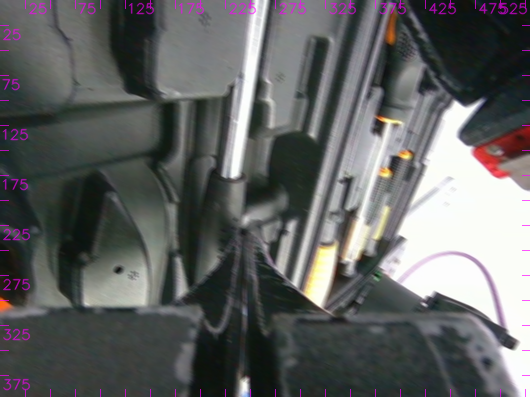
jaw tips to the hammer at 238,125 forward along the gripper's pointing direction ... 2.0 cm
